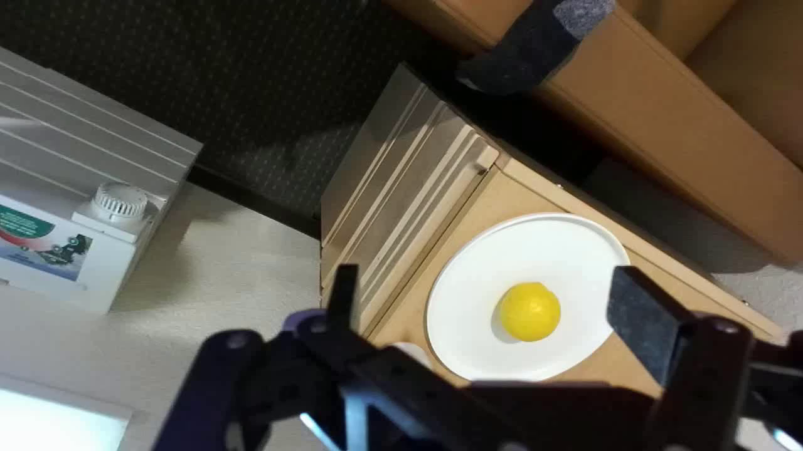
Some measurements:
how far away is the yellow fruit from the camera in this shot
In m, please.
0.560
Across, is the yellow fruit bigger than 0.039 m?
Yes
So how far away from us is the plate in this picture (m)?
0.553
